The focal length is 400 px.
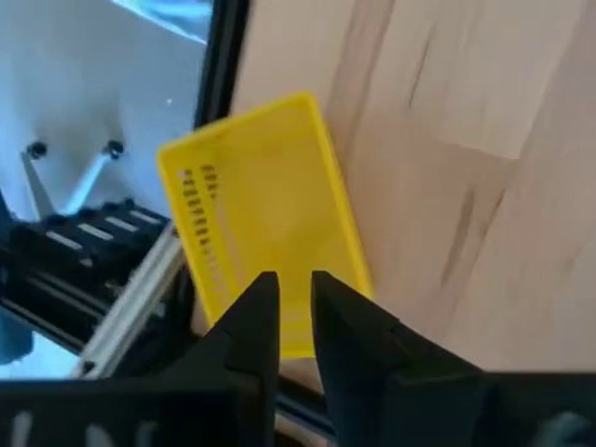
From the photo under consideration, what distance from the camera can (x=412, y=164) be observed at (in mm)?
264

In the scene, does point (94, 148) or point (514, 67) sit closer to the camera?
point (514, 67)

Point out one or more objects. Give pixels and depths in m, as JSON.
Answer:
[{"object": "yellow basket", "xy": [262, 224], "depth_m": 0.302}]

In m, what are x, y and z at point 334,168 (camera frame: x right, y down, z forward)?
(0.020, -0.032, 0.231)

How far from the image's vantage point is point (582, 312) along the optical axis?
0.818 feet

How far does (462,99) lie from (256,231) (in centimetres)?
16.3

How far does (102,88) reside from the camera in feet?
4.167

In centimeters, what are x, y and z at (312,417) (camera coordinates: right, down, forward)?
(1.0, 14.9, 30.8)

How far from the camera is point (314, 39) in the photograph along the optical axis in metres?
0.269

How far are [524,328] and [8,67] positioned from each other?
71.38 inches

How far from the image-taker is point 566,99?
22.8cm

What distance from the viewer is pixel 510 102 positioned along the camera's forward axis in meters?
0.238

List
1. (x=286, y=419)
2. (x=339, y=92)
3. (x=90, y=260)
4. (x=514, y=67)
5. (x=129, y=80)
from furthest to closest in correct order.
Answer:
(x=129, y=80) → (x=90, y=260) → (x=286, y=419) → (x=339, y=92) → (x=514, y=67)

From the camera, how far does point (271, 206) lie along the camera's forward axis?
0.975ft

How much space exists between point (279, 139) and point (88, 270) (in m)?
0.252

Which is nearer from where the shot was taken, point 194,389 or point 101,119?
point 194,389

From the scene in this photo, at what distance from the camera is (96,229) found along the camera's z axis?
0.454m

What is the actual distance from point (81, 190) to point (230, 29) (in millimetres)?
1346
